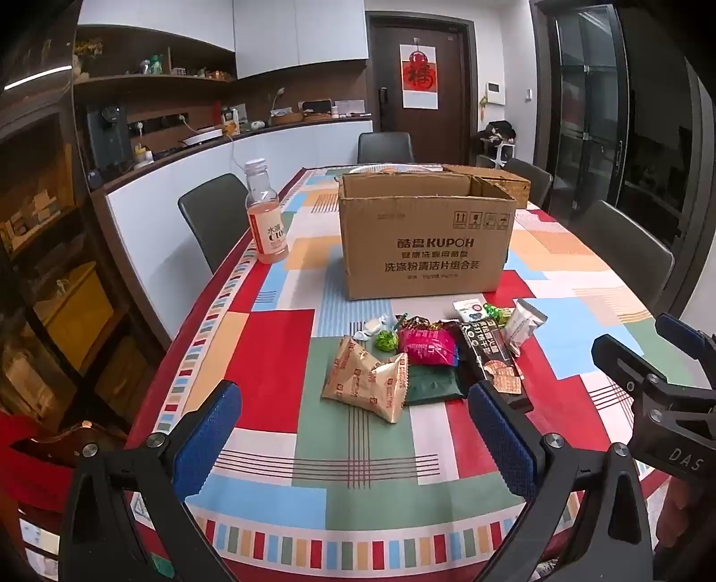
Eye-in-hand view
Is it more than 0.094 m from the camera to pixel (274, 464)? Return a boolean. Answer: true
Estimate the distance from the camera to pixel (279, 79). Answer: about 1.672 m
From where this photo was taken, how far away is pixel (330, 530)? Answer: about 0.167 m
Would you say pixel (444, 243) sits under 0.13 m away from the camera? Return a boolean. Answer: false
Where along the depth axis is pixel (401, 105), counting from the camera? Answer: about 1.994 m
Could you tell me how far apart pixel (304, 72) and pixel (279, 79) really are? Answer: about 0.220 m
Can you measure pixel (444, 243) to pixel (330, 530)? Answer: about 0.335 m
